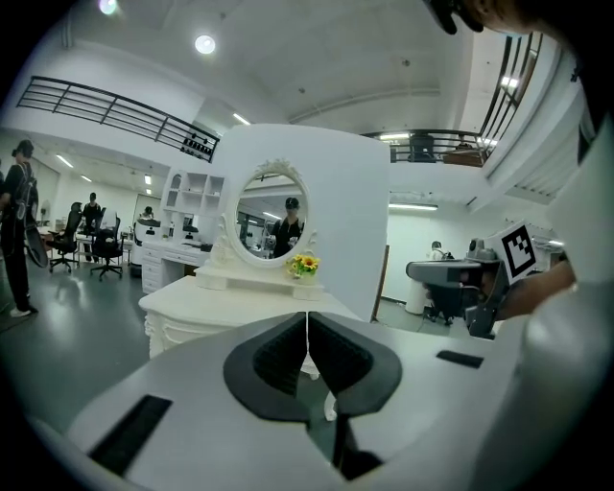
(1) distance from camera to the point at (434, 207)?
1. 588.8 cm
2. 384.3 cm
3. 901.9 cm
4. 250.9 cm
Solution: 4
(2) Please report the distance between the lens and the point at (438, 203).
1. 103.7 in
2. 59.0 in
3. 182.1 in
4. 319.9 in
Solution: 1
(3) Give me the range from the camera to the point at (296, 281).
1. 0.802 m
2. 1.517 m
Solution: 1
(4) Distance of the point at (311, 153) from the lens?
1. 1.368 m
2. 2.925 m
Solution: 1
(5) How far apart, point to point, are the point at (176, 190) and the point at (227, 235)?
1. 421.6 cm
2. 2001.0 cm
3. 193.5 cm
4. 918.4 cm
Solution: 3
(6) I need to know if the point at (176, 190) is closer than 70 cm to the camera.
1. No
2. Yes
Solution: 1
